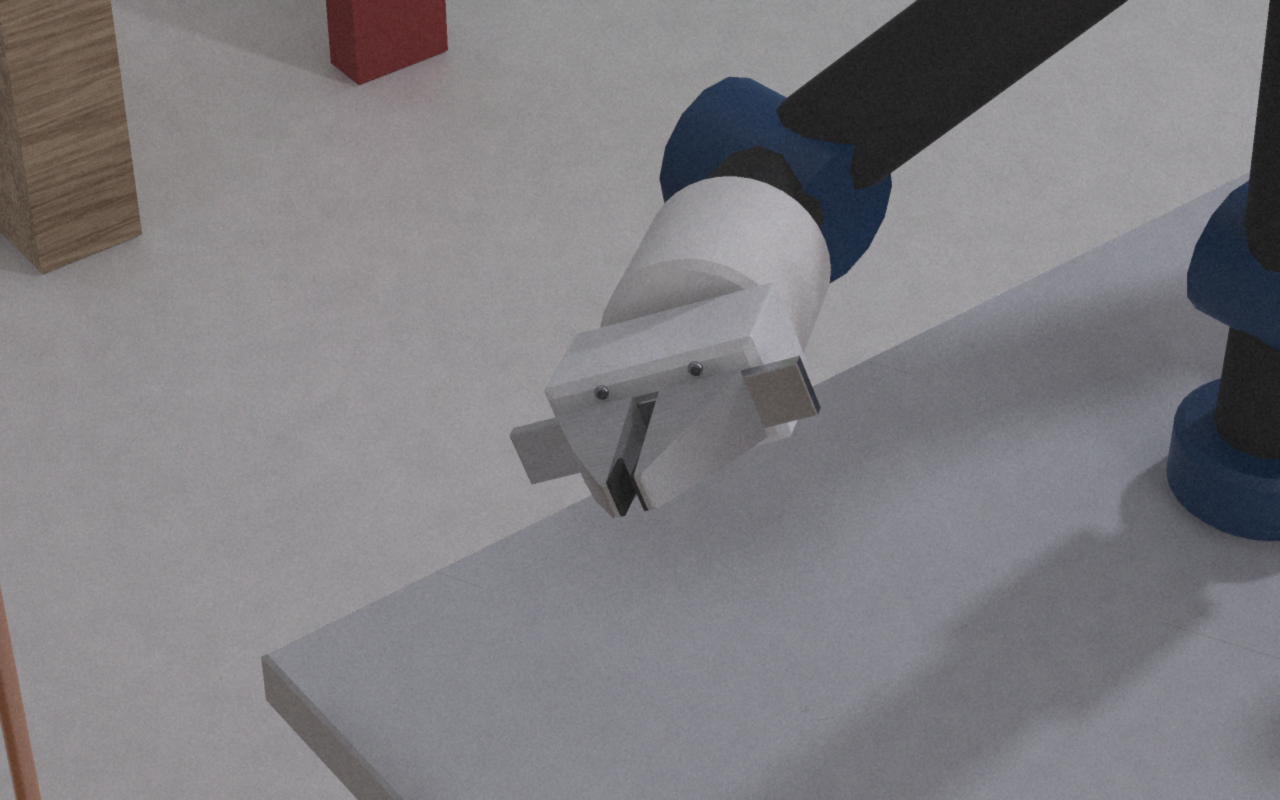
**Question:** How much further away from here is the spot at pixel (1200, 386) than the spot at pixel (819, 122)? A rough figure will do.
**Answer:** 0.2 m

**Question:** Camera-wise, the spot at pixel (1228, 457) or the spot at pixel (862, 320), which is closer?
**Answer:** The spot at pixel (1228, 457)

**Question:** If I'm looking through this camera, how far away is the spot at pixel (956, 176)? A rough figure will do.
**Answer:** 2.9 m

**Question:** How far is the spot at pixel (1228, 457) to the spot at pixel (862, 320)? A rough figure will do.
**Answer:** 1.5 m

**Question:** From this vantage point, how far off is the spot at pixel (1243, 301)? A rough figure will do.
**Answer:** 1.2 m

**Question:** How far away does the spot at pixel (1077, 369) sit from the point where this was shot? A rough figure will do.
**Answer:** 1.3 m

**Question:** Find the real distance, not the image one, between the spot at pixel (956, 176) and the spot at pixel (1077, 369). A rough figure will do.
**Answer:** 1.6 m

